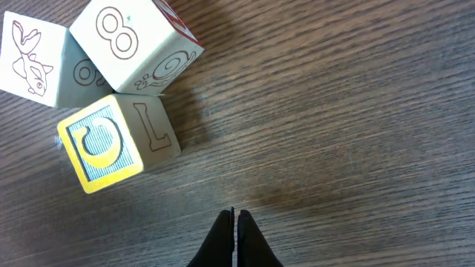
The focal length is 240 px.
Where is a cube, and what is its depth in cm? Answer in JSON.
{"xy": [117, 134], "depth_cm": 8.4}
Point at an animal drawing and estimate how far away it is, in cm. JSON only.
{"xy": [32, 70], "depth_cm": 9.0}
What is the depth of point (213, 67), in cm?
10.4
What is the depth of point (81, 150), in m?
0.088
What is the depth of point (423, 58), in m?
0.086
